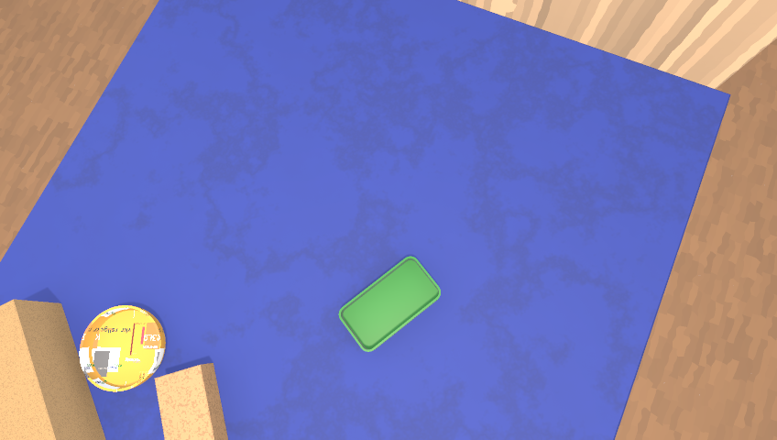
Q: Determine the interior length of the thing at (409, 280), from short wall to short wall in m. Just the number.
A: 0.085
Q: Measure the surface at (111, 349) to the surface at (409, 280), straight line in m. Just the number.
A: 0.287
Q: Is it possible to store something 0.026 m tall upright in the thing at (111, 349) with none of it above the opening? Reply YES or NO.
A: NO
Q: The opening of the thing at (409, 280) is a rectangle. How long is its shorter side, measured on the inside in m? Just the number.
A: 0.044
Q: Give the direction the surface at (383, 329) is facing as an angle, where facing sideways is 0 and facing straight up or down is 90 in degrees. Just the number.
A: 90
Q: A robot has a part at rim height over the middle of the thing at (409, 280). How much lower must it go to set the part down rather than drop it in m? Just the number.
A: 0.013
